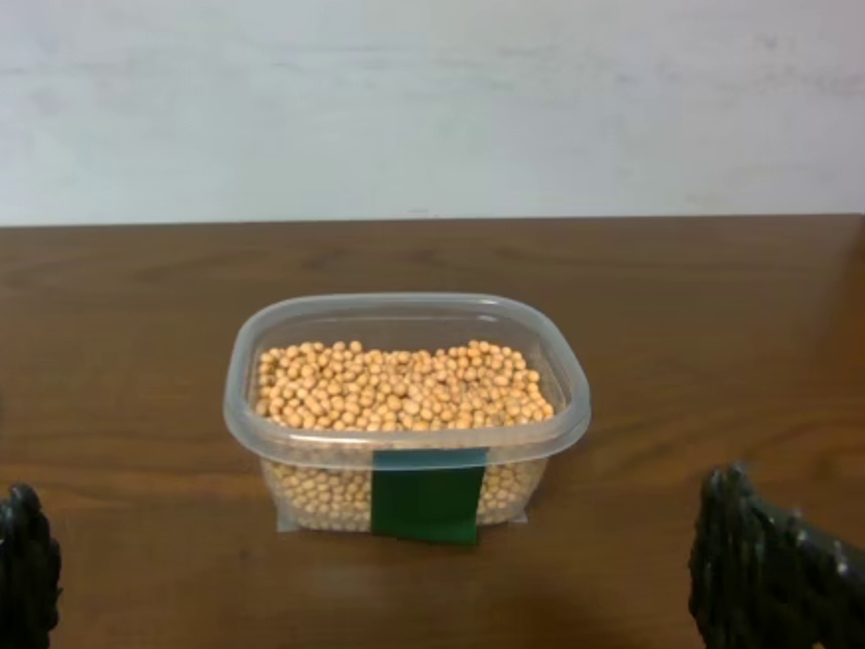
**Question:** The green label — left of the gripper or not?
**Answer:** no

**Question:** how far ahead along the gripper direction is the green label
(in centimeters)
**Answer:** 14.4

